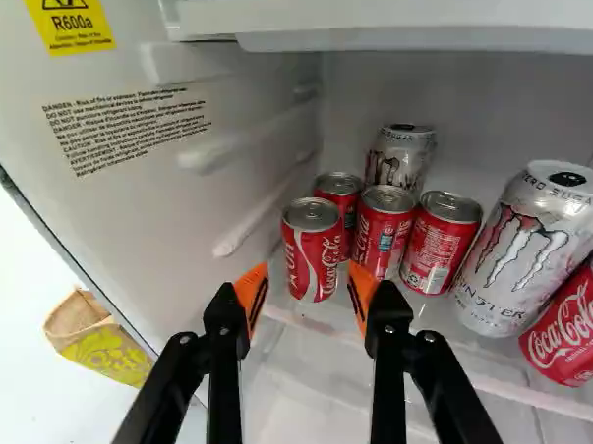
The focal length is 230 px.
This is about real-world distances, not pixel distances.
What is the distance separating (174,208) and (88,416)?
2.186 feet

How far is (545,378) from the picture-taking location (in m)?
0.176

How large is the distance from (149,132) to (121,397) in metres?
0.680

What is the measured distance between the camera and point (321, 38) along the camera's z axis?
12.2 cm

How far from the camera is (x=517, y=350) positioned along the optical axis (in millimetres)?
195

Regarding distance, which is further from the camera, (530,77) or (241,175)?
(530,77)

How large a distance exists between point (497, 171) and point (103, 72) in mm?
423

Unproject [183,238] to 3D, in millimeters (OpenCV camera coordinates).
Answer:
(-82, 12, 175)

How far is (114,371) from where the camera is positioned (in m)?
0.469

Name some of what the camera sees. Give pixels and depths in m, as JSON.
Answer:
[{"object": "small red can", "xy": [315, 250], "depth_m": 0.207}, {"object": "large silver can", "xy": [531, 250], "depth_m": 0.152}]

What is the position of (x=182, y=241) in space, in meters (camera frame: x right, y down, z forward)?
(-0.083, 0.014, 0.175)

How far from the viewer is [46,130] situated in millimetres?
98

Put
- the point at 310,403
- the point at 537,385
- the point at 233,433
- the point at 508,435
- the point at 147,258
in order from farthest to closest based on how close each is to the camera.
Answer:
the point at 310,403 → the point at 508,435 → the point at 537,385 → the point at 147,258 → the point at 233,433

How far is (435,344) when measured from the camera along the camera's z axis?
109 millimetres

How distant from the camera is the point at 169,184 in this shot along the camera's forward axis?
156 millimetres

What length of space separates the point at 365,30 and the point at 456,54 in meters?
0.263

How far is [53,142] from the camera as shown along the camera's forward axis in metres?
0.101

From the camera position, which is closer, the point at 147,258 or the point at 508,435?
the point at 147,258
